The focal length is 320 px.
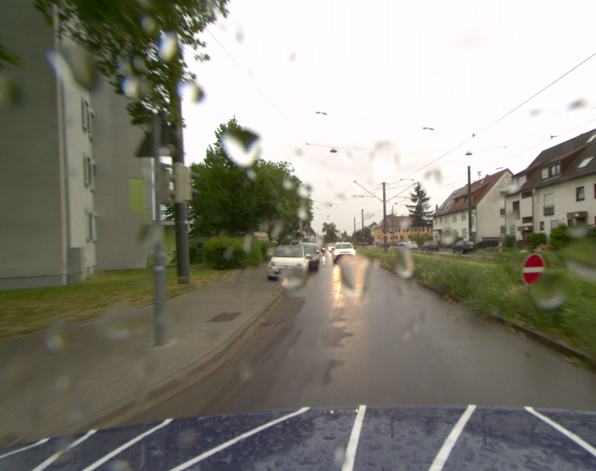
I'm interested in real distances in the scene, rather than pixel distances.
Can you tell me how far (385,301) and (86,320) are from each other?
681cm

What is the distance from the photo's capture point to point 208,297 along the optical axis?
1098cm

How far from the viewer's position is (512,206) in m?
34.8

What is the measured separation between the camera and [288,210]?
184 feet

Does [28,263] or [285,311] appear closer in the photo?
[285,311]

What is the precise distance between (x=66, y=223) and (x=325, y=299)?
10275 millimetres

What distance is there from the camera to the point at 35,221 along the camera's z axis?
43.3 feet

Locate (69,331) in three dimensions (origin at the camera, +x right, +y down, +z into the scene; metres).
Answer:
(-4.25, 1.86, 7.27)

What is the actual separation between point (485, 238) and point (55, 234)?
42545 mm

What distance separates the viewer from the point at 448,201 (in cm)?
6266

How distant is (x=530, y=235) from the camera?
96.4ft

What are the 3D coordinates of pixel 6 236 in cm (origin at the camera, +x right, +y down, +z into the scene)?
(-928, 5, 1296)

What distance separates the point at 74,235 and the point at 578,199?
35185 mm

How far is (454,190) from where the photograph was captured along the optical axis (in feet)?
209

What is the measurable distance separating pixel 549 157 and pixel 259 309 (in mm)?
40767

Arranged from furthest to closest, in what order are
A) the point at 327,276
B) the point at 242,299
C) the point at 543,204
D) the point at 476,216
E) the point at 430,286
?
the point at 476,216 > the point at 543,204 > the point at 327,276 > the point at 242,299 > the point at 430,286

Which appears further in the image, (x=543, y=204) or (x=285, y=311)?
(x=543, y=204)

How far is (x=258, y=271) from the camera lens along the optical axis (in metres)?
18.9

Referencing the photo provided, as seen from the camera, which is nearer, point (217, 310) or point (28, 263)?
point (217, 310)

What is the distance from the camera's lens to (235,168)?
2715 centimetres

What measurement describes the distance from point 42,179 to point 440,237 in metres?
60.5

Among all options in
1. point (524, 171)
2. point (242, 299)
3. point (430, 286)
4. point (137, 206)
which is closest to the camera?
point (430, 286)

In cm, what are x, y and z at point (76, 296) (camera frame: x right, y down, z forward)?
(-629, 183, 1111)
